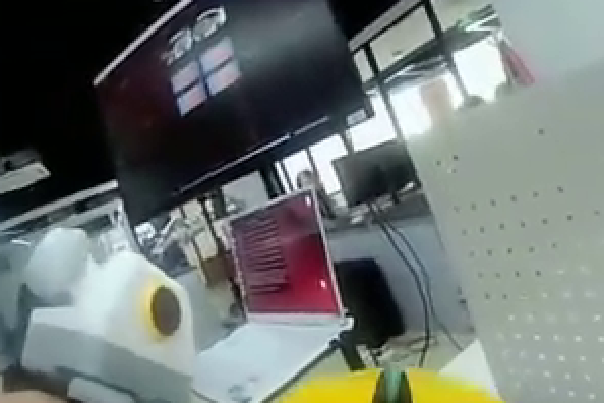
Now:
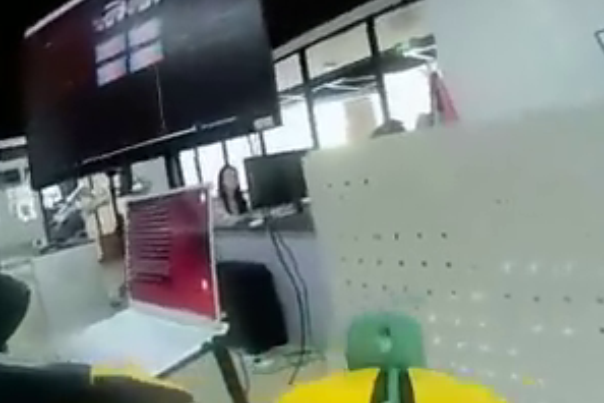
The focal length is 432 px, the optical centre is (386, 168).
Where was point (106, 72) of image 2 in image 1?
[187, 100]
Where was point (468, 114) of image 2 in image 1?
[543, 76]
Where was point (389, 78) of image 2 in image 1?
[458, 55]
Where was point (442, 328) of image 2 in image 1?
[547, 282]
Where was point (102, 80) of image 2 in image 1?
[184, 109]
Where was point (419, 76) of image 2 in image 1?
[488, 47]
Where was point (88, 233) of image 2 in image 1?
[189, 260]
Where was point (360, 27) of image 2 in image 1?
[419, 11]
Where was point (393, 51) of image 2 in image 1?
[456, 29]
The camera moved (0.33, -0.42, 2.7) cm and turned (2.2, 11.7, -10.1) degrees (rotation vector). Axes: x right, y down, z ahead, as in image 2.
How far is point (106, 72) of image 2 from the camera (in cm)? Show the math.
Same point in image 1: (187, 100)
Lens distortion: too large to triangulate
Depth by eye ≈ 62.7 cm
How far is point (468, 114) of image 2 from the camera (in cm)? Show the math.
Same point in image 1: (543, 76)
Lens distortion: too large to triangulate
Depth by eye ≈ 288.1 cm
